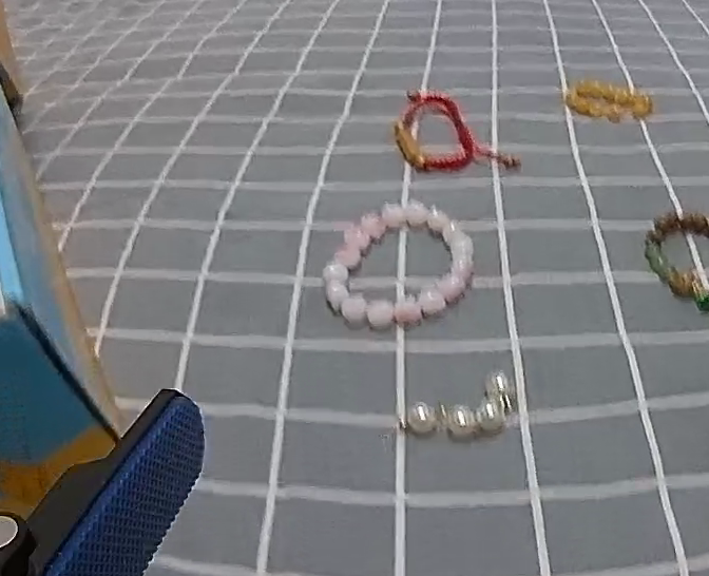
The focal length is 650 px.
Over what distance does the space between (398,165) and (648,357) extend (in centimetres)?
18.3

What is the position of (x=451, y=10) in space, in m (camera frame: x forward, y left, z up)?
(0.542, -0.082, 0.250)

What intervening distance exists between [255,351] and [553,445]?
0.444 feet

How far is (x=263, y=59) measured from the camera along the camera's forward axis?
1.629 ft

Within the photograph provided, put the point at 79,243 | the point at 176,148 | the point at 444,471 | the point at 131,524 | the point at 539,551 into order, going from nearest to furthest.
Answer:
the point at 131,524 < the point at 539,551 < the point at 444,471 < the point at 79,243 < the point at 176,148

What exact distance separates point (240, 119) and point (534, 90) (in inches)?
8.09

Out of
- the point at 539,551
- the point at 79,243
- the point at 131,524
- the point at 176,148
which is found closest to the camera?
the point at 131,524

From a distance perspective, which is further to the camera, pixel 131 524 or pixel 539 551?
pixel 539 551

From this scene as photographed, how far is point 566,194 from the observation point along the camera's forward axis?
341 mm

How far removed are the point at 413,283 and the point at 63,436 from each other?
174 millimetres

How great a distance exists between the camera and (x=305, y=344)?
292 millimetres

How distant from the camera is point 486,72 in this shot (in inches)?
17.79

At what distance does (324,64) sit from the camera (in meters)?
0.48

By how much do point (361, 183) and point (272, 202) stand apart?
0.05m

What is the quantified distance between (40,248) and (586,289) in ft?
0.82

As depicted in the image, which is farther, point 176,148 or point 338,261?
point 176,148

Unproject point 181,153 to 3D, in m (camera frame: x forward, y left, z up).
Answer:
(0.404, 0.113, 0.084)

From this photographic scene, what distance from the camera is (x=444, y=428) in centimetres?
25.4

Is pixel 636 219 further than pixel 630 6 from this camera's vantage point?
No

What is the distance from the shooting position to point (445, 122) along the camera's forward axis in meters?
0.40

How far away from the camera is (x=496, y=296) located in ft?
0.97

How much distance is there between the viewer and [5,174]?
0.23 m

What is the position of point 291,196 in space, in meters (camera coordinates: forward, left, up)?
(0.362, 0.036, 0.051)
